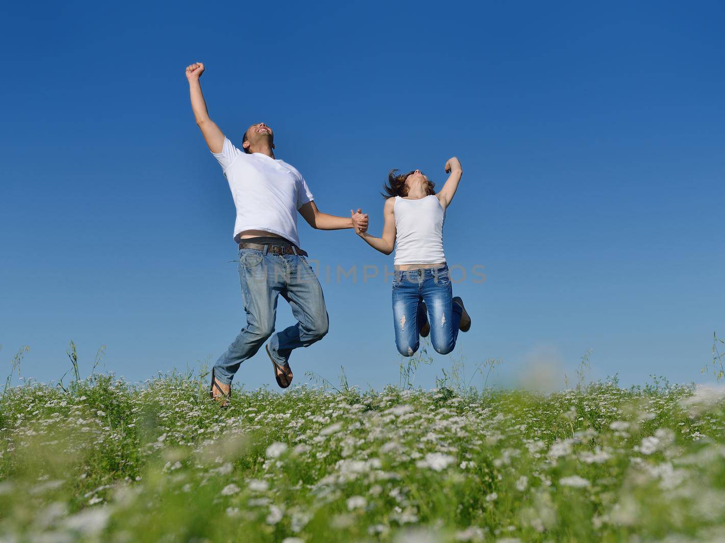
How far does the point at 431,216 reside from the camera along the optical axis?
7489mm

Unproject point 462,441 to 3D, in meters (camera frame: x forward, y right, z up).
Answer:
(4.17, 0.74, -1.27)

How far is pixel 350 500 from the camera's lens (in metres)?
2.99

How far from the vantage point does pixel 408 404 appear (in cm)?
529

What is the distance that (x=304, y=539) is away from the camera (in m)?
2.85

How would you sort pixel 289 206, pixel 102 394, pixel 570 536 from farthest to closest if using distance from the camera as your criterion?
pixel 102 394
pixel 289 206
pixel 570 536

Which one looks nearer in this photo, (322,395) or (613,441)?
(613,441)

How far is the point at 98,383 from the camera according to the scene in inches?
361

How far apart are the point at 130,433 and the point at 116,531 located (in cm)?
388

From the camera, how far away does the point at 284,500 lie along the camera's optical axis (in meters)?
3.46

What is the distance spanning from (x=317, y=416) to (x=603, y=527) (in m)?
3.18

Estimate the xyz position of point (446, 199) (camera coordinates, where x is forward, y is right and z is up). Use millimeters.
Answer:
(7869, 1177, 1013)

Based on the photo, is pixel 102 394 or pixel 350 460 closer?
pixel 350 460

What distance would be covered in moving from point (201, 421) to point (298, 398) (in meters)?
1.98

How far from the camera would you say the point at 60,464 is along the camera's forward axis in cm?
537

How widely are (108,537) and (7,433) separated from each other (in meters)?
5.84

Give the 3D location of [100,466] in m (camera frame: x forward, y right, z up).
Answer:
(5.14, -2.40, -1.78)

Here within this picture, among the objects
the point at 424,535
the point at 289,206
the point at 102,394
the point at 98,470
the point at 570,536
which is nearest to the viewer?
the point at 424,535

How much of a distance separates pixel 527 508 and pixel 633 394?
7687mm

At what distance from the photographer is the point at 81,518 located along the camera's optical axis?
2.68 meters

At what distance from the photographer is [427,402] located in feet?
20.0

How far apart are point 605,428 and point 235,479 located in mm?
4736

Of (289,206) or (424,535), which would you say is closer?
(424,535)
